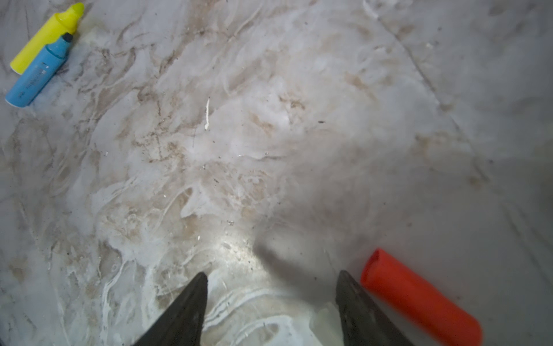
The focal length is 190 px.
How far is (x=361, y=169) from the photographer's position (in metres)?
0.093

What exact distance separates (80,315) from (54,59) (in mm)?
228

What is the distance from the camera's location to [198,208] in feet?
0.428

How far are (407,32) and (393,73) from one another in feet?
0.055

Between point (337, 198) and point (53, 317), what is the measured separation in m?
0.314

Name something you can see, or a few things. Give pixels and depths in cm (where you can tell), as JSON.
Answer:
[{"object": "yellow pen", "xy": [45, 39], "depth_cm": 18.1}, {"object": "blue pen", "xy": [37, 75]}, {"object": "red-orange cap", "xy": [419, 299], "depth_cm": 7.7}]

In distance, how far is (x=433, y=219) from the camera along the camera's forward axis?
3.26 inches

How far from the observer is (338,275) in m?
0.095

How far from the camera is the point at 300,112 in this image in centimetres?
10.4

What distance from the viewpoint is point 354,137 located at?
94 millimetres

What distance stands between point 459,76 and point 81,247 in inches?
11.66

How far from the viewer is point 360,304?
0.073 metres

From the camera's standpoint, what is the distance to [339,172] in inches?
3.82

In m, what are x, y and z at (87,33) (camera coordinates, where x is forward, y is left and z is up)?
(0.177, 0.170, 0.118)

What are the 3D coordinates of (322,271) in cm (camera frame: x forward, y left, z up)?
(10.0, -2.6, -4.8)

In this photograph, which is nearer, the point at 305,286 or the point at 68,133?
the point at 305,286

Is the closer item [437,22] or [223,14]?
[437,22]

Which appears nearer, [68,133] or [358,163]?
[358,163]
